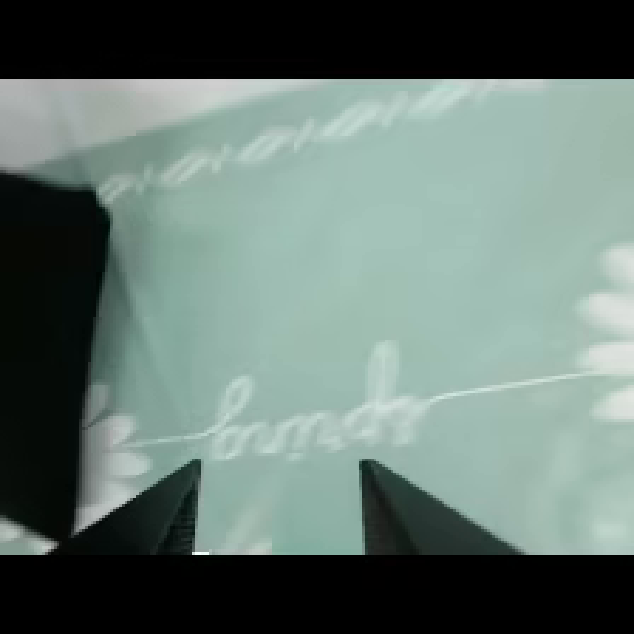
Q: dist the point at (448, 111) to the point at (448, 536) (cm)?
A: 18.2
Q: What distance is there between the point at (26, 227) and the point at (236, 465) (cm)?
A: 15.4
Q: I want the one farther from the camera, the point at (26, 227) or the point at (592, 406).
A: point at (26, 227)
